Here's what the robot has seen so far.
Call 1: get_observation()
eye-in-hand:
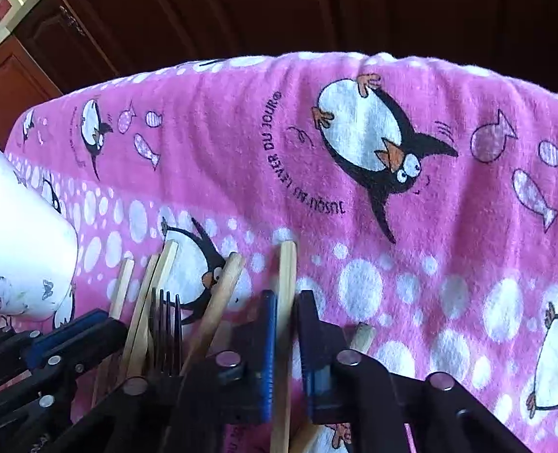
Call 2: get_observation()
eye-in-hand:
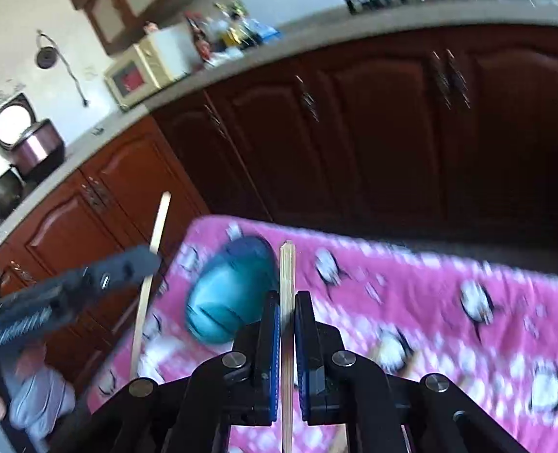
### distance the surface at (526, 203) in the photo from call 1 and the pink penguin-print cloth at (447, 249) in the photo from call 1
3.7 centimeters

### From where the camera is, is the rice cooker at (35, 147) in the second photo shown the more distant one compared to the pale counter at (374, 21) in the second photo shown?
Yes

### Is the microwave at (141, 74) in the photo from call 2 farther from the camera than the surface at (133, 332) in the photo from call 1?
Yes

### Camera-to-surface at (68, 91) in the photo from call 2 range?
127.4 centimeters

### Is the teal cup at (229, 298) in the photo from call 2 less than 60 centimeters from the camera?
Yes

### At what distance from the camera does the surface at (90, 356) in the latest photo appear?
105.3 centimeters

